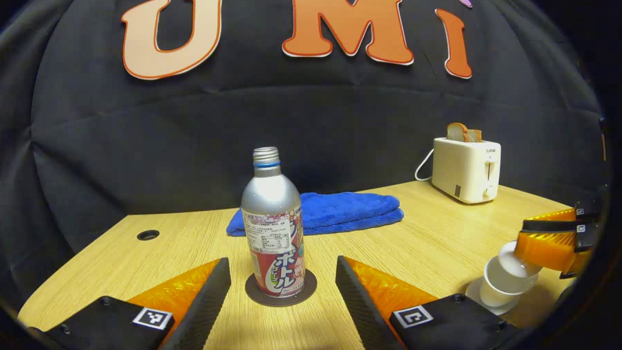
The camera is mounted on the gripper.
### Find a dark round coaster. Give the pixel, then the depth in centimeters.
(251,286), 24.9 cm

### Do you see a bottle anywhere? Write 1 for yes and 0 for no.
1

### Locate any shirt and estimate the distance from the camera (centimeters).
I can't see the shirt here.

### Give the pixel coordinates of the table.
(166,243)

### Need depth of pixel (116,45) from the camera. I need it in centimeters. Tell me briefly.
Roughly 28.3 cm from the viewpoint.

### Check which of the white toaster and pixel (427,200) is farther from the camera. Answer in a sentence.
I'd go with pixel (427,200).

